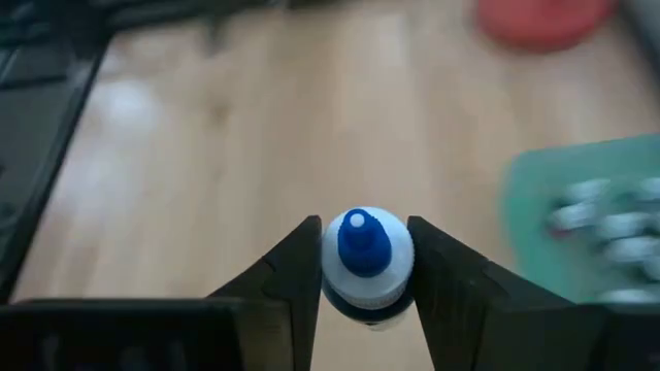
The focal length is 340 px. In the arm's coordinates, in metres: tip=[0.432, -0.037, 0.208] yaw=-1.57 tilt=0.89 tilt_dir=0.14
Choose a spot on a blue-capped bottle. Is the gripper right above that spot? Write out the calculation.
Blue-capped bottle: at (367, 250)
Going straight down, the gripper lands at: (360, 242)
Gap right in the image ≈ 0.004 m
Gap up in the image ≈ -0.012 m
Image right, in the arm's axes = (cos(yaw), sin(yaw)) = (cos(-1.57), sin(-1.57)) = (0.001, -1.000)
Image up, in the arm's axes = (-sin(yaw), cos(yaw)) = (1.000, 0.001)
Move = gap right · image right + gap up · image up = 0.004 · (0.001, -1.000) + (-0.012) · (1.000, 0.001) = (-0.012, -0.004) m
Target = tip + move = (0.432, -0.037) + (-0.012, -0.004) = (0.420, -0.041) m
Distance to move = √((-0.012)² + (-0.004)²) = 0.013 m
Lined up (within 0.02 m)? 0.013 < 0.02, so yes
